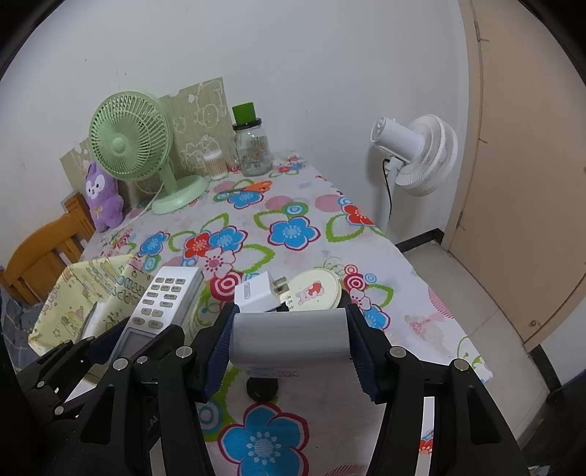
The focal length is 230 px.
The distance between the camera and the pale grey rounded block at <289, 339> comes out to 94 mm.
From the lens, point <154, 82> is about 400 mm away.
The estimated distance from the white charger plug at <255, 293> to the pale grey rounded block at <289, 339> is 145 mm.
